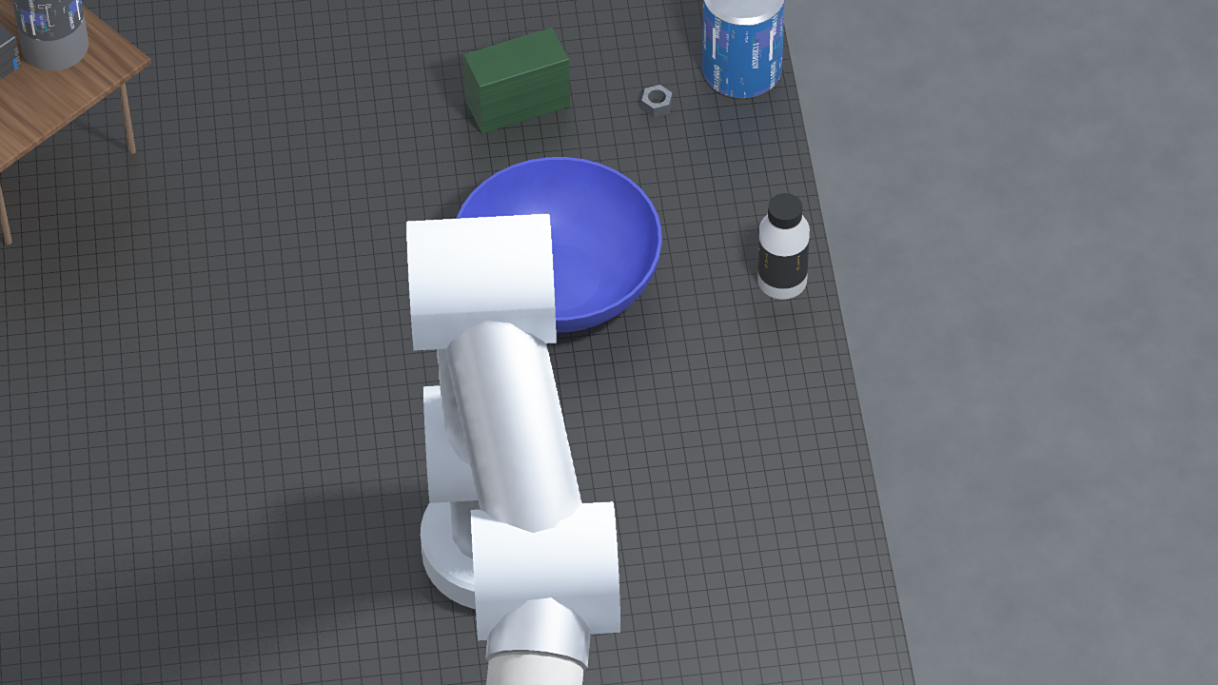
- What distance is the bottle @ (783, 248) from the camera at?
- ~11.6 feet.
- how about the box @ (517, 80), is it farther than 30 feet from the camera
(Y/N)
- N.
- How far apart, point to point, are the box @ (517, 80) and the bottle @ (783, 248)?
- ~1.0 feet.
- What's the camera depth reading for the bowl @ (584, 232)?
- ~11.9 feet.
